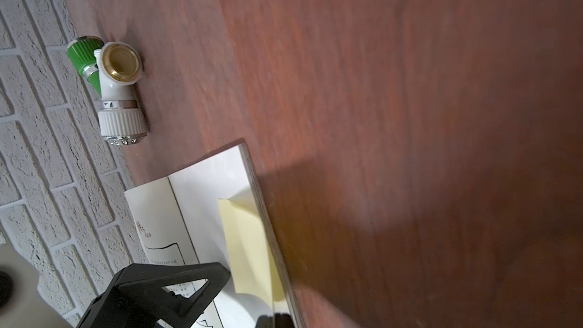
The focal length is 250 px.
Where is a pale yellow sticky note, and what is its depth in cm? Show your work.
Location: (254, 272)
Edges: (232, 201), (262, 299)
Span in the image = √((262 - 232)² + (299 - 201)²) = 102 px
Real span ≈ 5.1 cm
Depth = focal length · real span / span in the image = 250 · 5.1 / 102 = 12.5 cm
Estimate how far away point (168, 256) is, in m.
0.228
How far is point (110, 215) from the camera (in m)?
0.642
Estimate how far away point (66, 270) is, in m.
0.594
